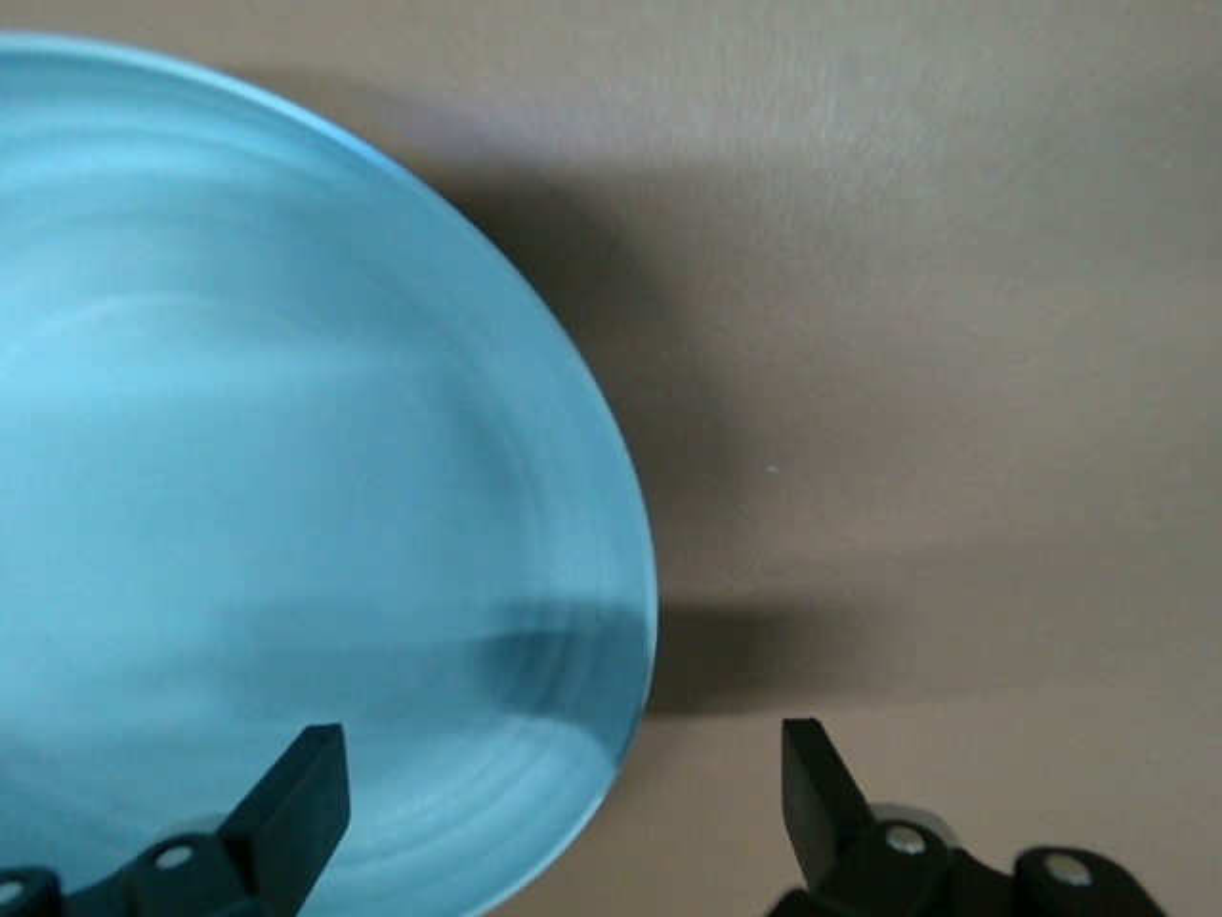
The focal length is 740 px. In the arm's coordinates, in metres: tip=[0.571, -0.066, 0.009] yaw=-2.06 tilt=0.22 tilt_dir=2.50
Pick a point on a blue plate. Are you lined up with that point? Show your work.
Blue plate: pixel (319, 486)
Where the gripper would land: (566, 730)
Offset right in the image ≈ -0.052 m
Offset up in the image ≈ 0.055 m
Image right, in the arm's axes = (cos(yaw), sin(yaw)) = (cos(-2.06), sin(-2.06)) = (-0.470, -0.883)
Image up, in the arm's axes = (-sin(yaw), cos(yaw)) = (0.883, -0.470)
Move = offset right * image right + offset up * image up = -0.052 * (-0.470, -0.883) + 0.055 * (0.883, -0.470) = (0.073, 0.020) m
Goal = tip + move = (0.571, -0.066) + (0.073, 0.020) = (0.644, -0.046) m
Length of the move = sqrt(0.073^2 + 0.020^2) = 0.076 m
Lined up (within 0.02 m)? 0.076 >= 0.02, so no
